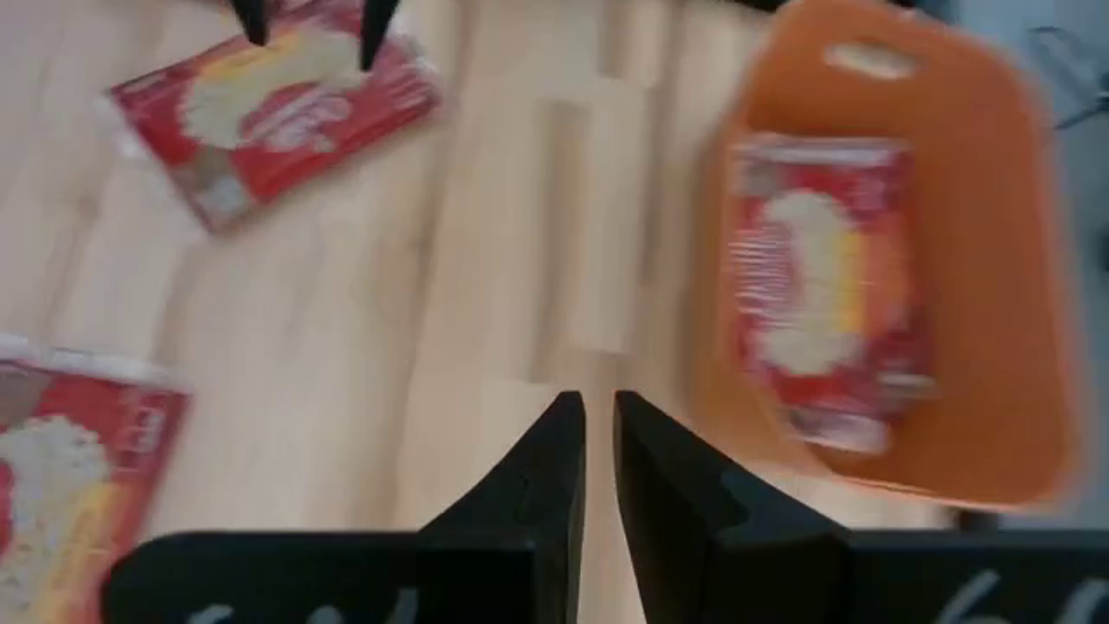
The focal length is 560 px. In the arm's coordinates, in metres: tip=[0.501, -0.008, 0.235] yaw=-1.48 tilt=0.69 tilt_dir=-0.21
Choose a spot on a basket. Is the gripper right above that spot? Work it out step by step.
Basket: at (1005, 260)
Going straight down, the gripper lands at: (473, 459)
Gap right in the image ~ 0.306 m
Gap up in the image ~ 0.117 m
Image right, in the arm's axes = (cos(yaw), sin(yaw)) = (cos(-1.48), sin(-1.48)) = (0.091, -0.996)
Image up, in the arm's axes = (-sin(yaw), cos(yaw)) = (0.996, 0.091)
Move = gap right * image right + gap up * image up = 0.306 * (0.091, -0.996) + 0.117 * (0.996, 0.091) = (0.144, -0.294) m
Target = tip + move = (0.501, -0.008) + (0.144, -0.294) = (0.645, -0.302) m
Length of the move = sqrt(0.144**2 + (-0.294)**2) = 0.327 m
Lined up (within 0.02 m)? 0.327 >= 0.02, so no
